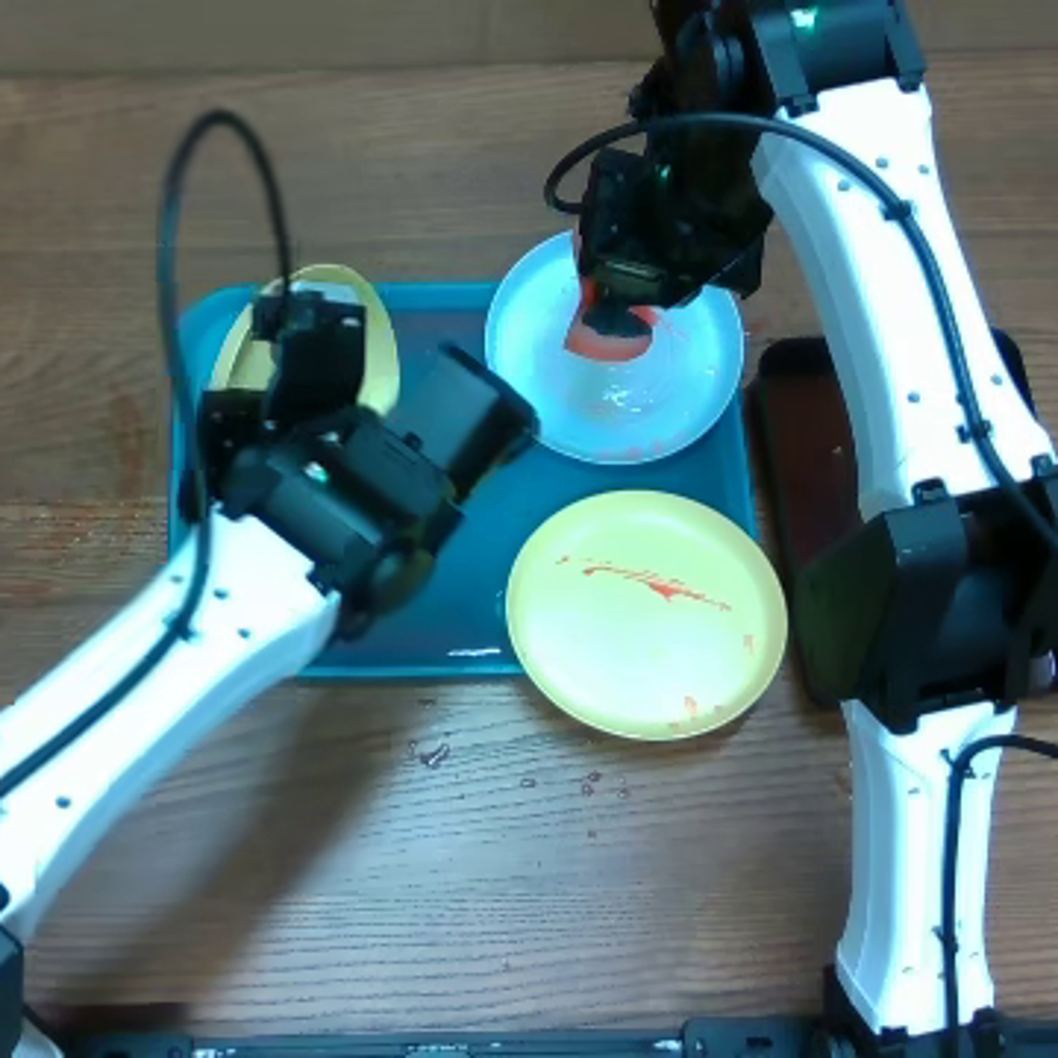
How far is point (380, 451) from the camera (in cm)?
59.4
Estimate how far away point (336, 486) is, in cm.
53.9
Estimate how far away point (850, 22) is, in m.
0.564
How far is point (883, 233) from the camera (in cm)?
54.1
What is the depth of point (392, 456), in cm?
59.2
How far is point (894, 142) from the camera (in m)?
0.551
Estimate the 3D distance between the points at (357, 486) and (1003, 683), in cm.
29.2
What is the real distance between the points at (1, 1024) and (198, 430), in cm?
30.9
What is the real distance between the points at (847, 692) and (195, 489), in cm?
32.0
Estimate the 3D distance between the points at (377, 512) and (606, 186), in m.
0.300
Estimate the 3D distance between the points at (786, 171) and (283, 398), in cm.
27.1
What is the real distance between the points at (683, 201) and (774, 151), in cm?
11.4
